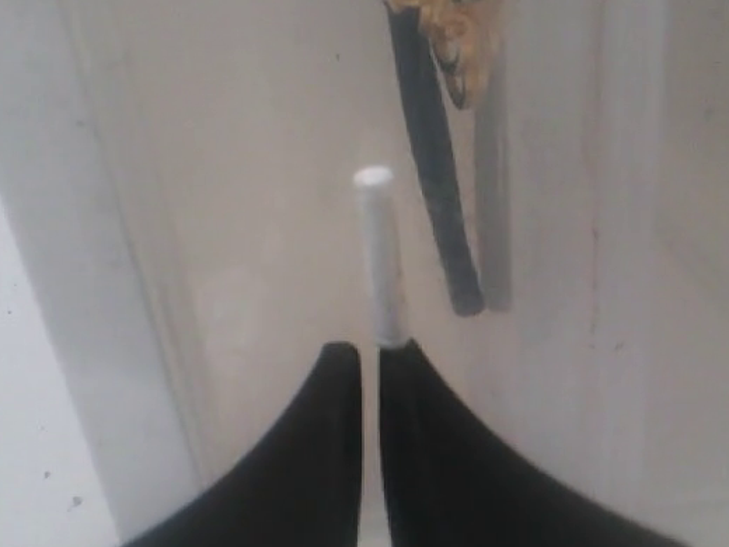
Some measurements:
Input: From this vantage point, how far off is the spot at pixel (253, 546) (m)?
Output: 0.062 meters
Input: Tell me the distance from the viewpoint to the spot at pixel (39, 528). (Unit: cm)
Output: 35.0 centimeters
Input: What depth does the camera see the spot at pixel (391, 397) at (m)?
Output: 0.098 meters
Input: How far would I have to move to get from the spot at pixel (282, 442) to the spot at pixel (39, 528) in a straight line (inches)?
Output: 12.7 inches
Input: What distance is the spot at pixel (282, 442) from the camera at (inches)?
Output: 3.4 inches
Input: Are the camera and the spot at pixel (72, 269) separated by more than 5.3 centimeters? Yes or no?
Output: yes
